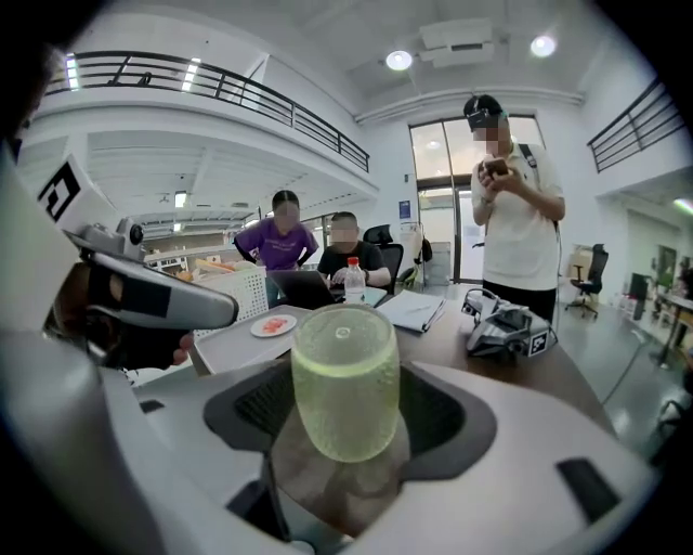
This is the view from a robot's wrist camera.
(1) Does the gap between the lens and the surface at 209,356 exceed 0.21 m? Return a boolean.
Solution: true
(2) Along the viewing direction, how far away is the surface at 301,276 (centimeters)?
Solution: 66.0 cm
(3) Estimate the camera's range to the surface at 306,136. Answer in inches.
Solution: 77.8 in
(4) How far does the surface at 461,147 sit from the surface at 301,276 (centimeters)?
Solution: 485.5 cm
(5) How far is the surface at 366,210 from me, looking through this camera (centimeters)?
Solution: 417.0 cm
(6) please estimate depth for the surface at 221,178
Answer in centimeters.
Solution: 214.6 cm
